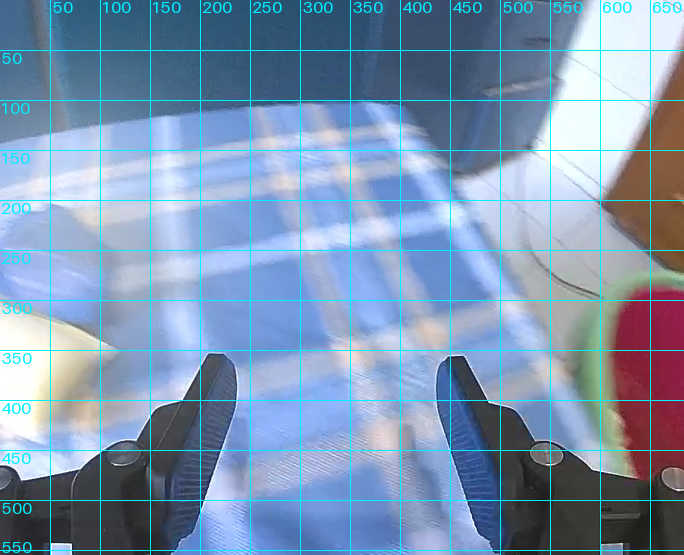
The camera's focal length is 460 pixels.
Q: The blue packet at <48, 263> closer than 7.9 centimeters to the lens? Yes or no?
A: no
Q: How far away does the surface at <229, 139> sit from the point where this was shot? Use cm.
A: about 27.7 centimeters
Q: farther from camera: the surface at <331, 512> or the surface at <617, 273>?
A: the surface at <617, 273>
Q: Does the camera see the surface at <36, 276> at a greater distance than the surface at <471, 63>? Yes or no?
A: no
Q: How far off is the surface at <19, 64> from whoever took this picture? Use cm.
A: about 35.4 centimeters
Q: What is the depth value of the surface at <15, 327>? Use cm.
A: about 15.3 centimeters
